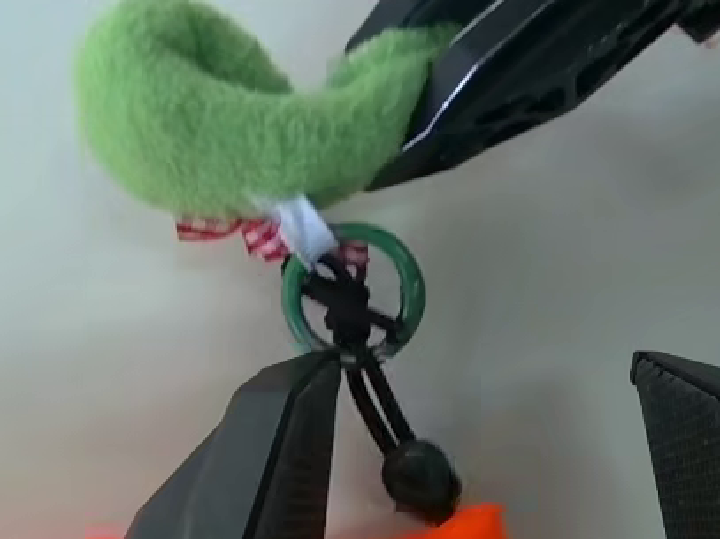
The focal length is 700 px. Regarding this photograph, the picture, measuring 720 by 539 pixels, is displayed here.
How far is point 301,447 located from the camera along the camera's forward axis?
0.08 meters

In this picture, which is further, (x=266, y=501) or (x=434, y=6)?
(x=434, y=6)

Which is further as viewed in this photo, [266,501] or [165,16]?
[165,16]

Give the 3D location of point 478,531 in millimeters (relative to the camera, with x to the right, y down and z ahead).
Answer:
(18, 39, 100)

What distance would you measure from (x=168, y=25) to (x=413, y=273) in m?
0.05

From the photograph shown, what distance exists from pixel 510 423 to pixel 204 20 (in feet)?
0.27

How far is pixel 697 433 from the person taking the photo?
79 millimetres

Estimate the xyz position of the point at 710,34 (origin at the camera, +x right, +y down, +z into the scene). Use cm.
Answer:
(6.5, -4.4, 12.7)

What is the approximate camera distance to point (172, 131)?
107 mm

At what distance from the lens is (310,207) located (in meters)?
0.11

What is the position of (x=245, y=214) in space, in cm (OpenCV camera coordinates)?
(-1.8, -0.8, 11.2)

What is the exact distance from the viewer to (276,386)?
88 mm

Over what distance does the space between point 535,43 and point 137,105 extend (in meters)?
0.06

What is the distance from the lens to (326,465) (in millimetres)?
97

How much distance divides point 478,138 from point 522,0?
0.076ft

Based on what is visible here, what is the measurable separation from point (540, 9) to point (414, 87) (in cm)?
2.3

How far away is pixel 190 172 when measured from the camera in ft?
0.36

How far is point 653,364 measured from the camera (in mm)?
97

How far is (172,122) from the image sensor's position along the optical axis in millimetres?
107

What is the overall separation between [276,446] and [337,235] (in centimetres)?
4.5

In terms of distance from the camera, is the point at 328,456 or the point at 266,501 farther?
the point at 328,456
